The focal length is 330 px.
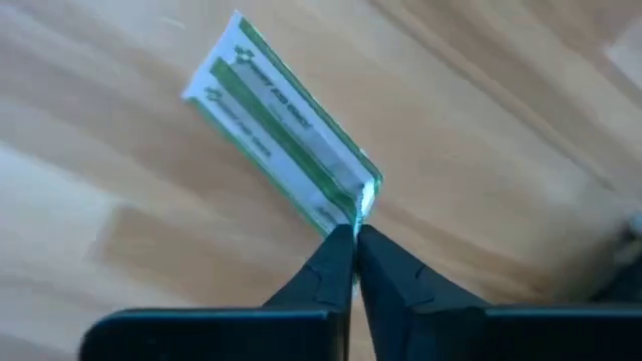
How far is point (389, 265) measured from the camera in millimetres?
75

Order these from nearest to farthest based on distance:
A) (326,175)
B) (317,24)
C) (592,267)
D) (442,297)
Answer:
(442,297)
(317,24)
(326,175)
(592,267)

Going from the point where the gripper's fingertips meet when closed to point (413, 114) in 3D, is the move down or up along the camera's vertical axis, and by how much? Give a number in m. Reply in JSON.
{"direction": "up", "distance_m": 0.041}

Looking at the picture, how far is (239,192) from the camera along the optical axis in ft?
0.385

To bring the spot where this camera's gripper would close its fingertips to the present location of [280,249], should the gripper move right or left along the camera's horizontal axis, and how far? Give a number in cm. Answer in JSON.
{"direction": "left", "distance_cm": 2.9}

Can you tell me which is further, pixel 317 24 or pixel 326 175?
pixel 326 175

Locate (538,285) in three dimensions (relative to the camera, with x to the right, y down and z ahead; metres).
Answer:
(0.096, 0.047, 0.147)

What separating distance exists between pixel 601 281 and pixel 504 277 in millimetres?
49

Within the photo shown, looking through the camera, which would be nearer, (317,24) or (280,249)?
(317,24)

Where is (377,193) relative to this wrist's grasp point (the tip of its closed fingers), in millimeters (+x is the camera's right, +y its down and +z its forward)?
(8, -14, 13)

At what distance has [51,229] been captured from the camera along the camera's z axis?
0.118 m

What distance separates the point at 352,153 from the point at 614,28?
0.303 feet

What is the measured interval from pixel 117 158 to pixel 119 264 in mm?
45

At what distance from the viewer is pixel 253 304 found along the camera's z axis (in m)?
0.140

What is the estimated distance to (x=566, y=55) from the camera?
10.6cm

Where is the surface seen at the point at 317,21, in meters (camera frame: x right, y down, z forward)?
(-0.003, -0.048, 0.096)

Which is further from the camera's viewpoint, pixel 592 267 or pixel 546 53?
pixel 592 267

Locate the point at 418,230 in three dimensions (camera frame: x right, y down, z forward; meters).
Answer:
(0.036, 0.020, 0.130)

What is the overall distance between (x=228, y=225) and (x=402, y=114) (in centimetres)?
7.5

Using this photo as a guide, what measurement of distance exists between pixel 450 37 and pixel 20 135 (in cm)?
14.1

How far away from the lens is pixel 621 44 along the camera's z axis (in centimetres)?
10.5

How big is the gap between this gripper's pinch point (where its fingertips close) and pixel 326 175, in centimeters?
2.4

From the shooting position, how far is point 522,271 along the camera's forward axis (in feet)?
0.469

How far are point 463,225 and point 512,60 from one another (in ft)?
0.205

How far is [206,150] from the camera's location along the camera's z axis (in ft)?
0.361

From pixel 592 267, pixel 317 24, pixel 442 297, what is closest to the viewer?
pixel 442 297

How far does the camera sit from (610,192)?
0.129 meters
